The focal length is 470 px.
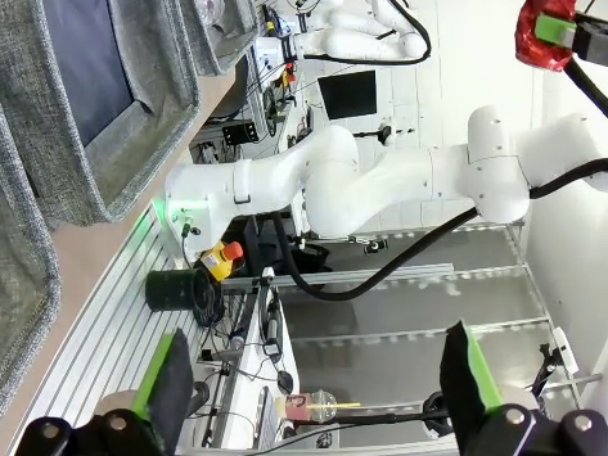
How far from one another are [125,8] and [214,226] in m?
0.54

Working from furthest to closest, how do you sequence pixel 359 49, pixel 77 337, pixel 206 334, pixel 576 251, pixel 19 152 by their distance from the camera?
pixel 576 251 → pixel 359 49 → pixel 206 334 → pixel 77 337 → pixel 19 152

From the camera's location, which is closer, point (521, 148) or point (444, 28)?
point (521, 148)

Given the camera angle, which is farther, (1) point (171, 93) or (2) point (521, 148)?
(2) point (521, 148)

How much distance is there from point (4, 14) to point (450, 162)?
2.348 feet

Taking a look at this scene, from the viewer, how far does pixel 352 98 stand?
287.3 cm

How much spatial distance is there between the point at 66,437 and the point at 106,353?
0.65 metres

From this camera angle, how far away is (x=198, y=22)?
1.903 ft

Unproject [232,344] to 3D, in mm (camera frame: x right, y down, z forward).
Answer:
(-175, 287, 1107)

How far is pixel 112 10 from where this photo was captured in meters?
0.47

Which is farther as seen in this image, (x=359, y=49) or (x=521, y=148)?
(x=359, y=49)

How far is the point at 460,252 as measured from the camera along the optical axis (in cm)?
392.2

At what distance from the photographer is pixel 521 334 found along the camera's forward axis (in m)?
3.13

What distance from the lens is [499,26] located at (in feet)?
10.19

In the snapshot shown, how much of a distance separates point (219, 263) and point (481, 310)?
112.61 inches

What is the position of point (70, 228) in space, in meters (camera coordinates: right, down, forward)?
(-0.221, 0.001, 0.403)

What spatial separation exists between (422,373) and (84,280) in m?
3.00

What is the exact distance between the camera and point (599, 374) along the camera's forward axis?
2.38 m

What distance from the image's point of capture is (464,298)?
350.9 cm

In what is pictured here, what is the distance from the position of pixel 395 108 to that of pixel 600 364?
2415 mm

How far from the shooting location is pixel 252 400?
105.4cm

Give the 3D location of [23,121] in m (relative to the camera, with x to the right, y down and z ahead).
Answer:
(-0.200, -0.076, 0.285)

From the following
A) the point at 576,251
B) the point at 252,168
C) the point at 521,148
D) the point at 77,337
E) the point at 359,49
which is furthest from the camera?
the point at 576,251
